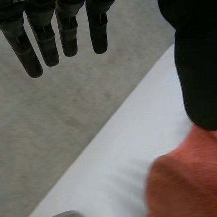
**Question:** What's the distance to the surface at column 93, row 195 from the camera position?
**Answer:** Maybe 37.1 cm.

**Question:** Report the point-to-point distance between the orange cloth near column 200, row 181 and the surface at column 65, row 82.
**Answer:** Looks like 55.0 cm.

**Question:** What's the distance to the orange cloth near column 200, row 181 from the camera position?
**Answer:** Maybe 22.1 cm.

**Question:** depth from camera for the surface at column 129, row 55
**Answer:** Estimated at 79.2 cm.

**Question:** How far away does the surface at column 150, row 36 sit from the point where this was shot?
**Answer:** It's roughly 85.6 cm from the lens.

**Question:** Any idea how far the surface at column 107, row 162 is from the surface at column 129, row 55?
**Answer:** 51.7 cm

